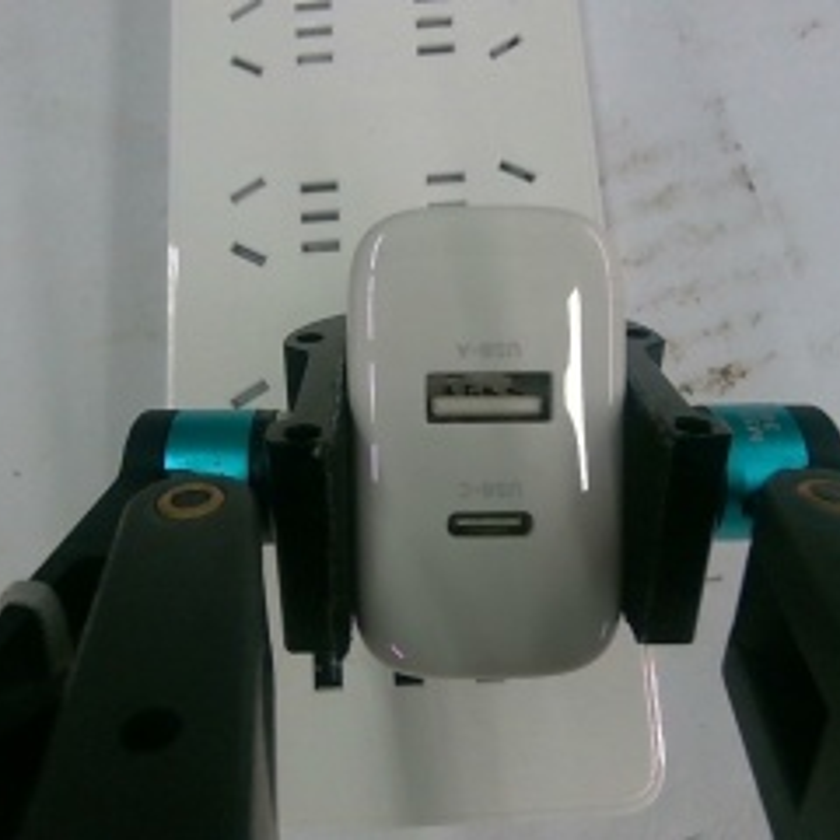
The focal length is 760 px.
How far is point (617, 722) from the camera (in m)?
0.130
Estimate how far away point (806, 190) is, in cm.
18.0
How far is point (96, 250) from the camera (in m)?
0.183
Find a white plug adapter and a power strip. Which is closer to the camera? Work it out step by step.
White plug adapter: pixel (484, 285), depth ≈ 9.2 cm
Power strip: pixel (362, 113), depth ≈ 15.5 cm
Comparison: 9.2 < 15.5
Closer to the camera: white plug adapter
